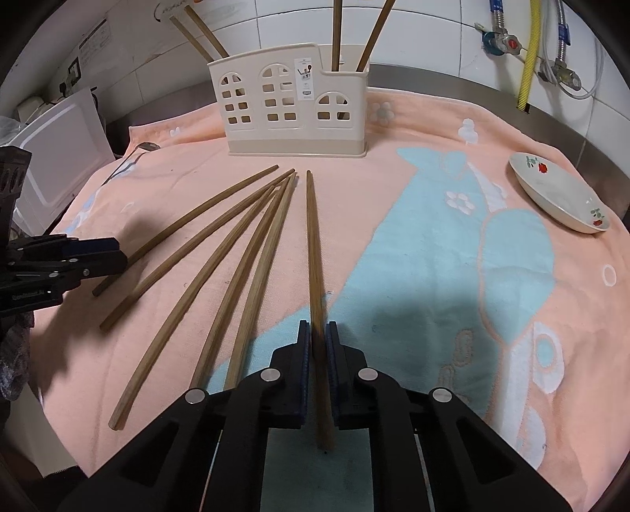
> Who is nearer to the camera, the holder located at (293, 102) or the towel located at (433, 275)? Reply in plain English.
The towel is closer to the camera.
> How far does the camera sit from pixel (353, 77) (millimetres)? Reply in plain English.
That's 193 millimeters.
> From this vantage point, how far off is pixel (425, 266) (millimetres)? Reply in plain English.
It's roughly 153 millimeters from the lens.
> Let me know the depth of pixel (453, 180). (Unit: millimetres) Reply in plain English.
That's 231 millimeters.
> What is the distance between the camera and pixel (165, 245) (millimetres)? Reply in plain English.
That's 188 millimeters.
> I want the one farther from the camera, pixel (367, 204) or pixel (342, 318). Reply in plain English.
Pixel (367, 204), it's more distant.
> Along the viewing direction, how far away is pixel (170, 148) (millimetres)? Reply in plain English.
Pixel (170, 148) sits about 356 millimeters away.
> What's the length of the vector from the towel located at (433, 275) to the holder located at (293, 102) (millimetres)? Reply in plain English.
About 230 millimeters, straight-line.
